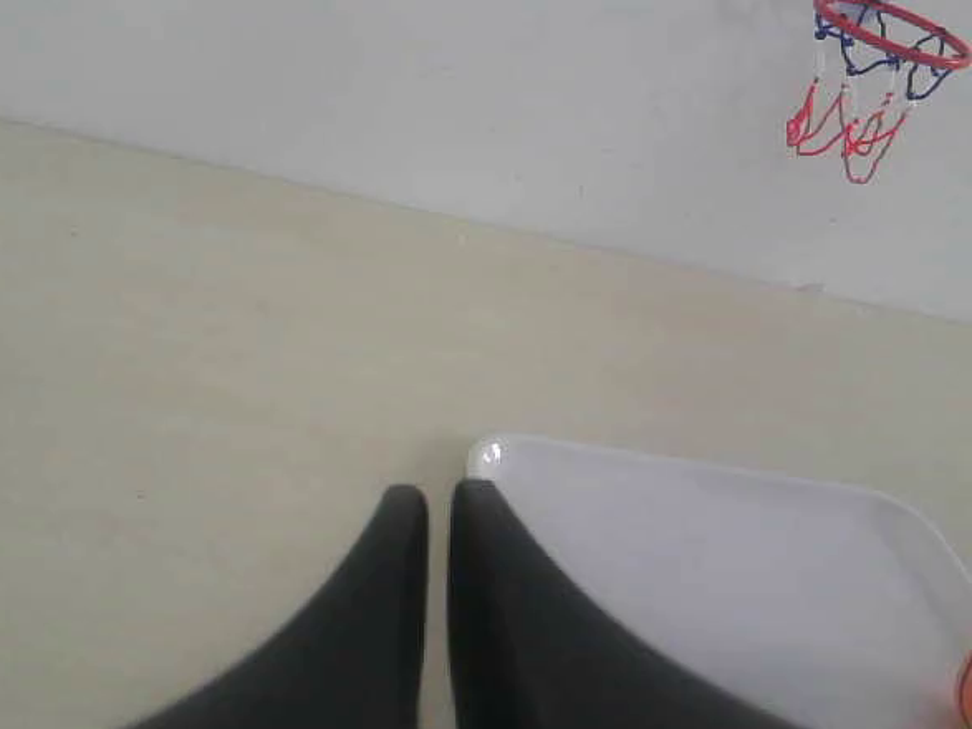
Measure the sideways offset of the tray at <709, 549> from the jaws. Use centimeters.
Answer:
13.3 centimeters to the right
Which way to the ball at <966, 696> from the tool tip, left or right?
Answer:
Right
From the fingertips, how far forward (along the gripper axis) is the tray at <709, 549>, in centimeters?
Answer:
Approx. 24.9 centimeters
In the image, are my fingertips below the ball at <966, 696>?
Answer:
No
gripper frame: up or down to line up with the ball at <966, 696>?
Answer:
Down
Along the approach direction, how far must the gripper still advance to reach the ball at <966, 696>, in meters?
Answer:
Approx. 0.176 meters
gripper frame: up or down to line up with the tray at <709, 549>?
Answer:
Down
